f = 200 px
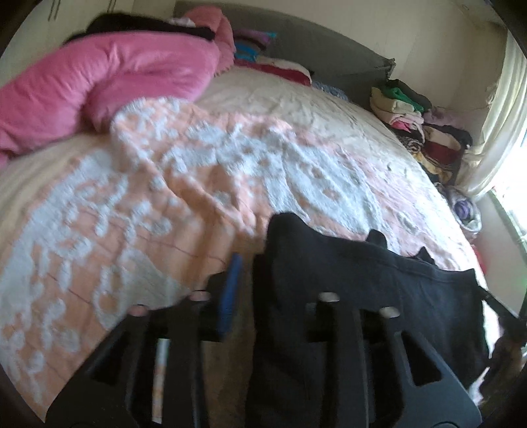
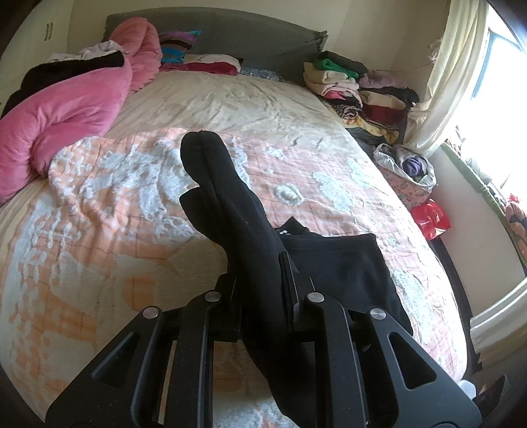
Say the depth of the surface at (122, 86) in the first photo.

around 0.247 m

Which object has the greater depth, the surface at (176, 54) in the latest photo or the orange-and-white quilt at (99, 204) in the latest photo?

the surface at (176, 54) in the latest photo

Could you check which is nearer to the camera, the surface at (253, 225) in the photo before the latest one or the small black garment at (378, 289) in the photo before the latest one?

the small black garment at (378, 289) in the photo before the latest one

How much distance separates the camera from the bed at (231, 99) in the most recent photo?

around 0.816 m

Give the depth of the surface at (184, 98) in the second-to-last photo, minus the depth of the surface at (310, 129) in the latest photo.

-0.398 m

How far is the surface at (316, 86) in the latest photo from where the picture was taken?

around 1.352 m

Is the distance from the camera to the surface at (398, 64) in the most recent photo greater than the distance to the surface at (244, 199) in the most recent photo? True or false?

true

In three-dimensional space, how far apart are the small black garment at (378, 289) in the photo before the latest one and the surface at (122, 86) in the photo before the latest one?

around 0.474 m

